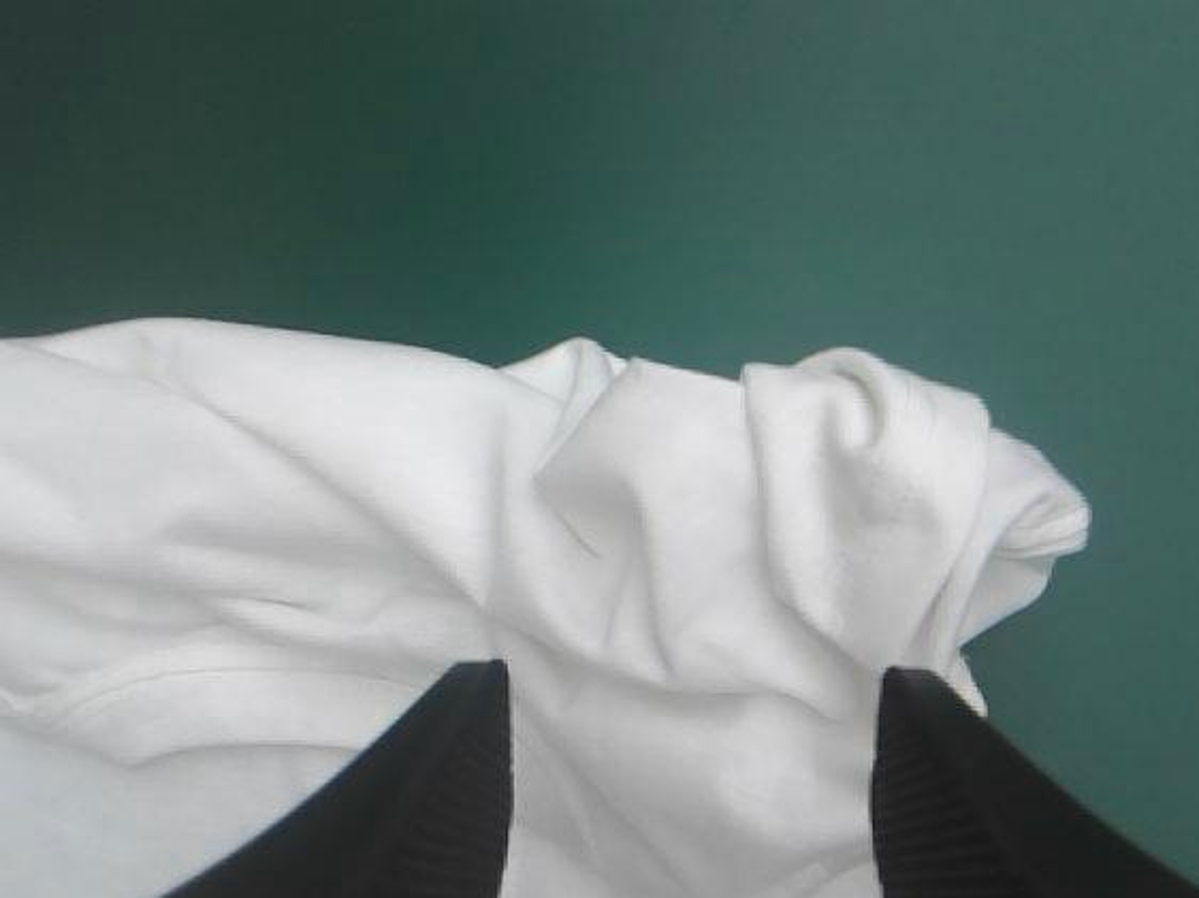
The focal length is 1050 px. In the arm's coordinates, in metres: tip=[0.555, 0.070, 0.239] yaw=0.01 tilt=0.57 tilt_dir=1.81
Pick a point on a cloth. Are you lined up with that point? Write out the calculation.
Cloth: at (263, 527)
Spot straight below the gripper: (766, 698)
Gap right in the image ≈ -0.122 m
Gap up in the image ≈ 0.040 m
Image right, in the arm's axes = (cos(yaw), sin(yaw)) = (cos(0.01), sin(0.01)) = (1.000, 0.010)
Image up, in the arm's axes = (-sin(yaw), cos(yaw)) = (-0.010, 1.000)
Move = gap right × image right + gap up × image up = -0.122 × (1.000, 0.010) + 0.040 × (-0.010, 1.000) = (-0.122, 0.039) m
Goal = tip + move = (0.555, 0.070) + (-0.122, 0.039) = (0.433, 0.109) m
Distance to move = √((-0.122)² + 0.039²) = 0.128 m
Lined up (within 0.02 m)? 0.128 ≥ 0.02, so no
